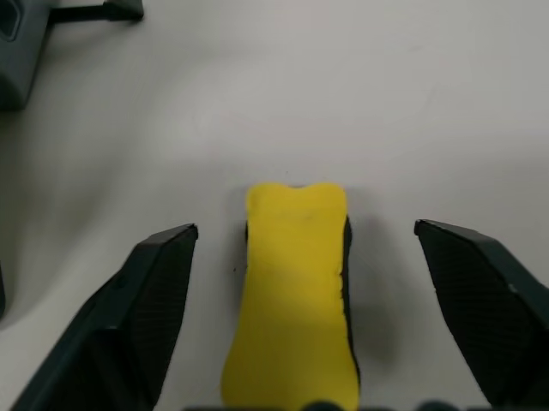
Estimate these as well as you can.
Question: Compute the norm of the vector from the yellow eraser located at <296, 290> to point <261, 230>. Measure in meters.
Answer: 0.023 m

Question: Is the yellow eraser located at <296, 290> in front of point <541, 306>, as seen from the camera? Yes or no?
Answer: No

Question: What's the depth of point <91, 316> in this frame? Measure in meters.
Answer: 0.061 m

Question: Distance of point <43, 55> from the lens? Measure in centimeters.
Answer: 17.7 cm

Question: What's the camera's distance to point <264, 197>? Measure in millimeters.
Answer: 118 mm

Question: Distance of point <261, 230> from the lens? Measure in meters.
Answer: 0.111 m

